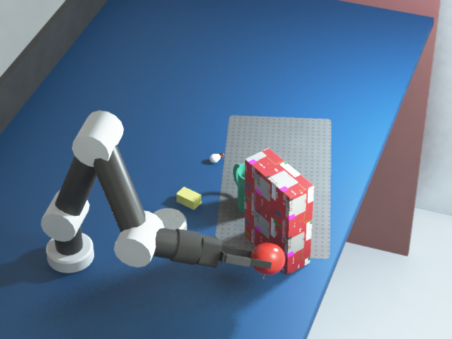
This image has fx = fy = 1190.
### Is the separation between the box seen at 278,207 and the camera under 600 cm? Reply YES or NO.
YES

### Tell me which of the surface at 272,209 and the surface at 231,104 sits nearer to the lens.
surface at 272,209

### The block seen at 188,198 is how far from the surface at 85,246 (centimetres)?
27

### Report the point-to-point distance between the surface at 61,265 and the box seen at 278,207. Give it in centimetres.
48

### What's the camera's distance to the block seen at 188,198 (centimetres)?
267

### How much distance separates the camera from the surface at 85,246 (centimetres)?
254

### From the camera, how far is the surface at 61,265 (centimetres)?
251

### Tell me how far into the scene the surface at 132,207 sits, measured from the camera. Give it in centimetres.
230

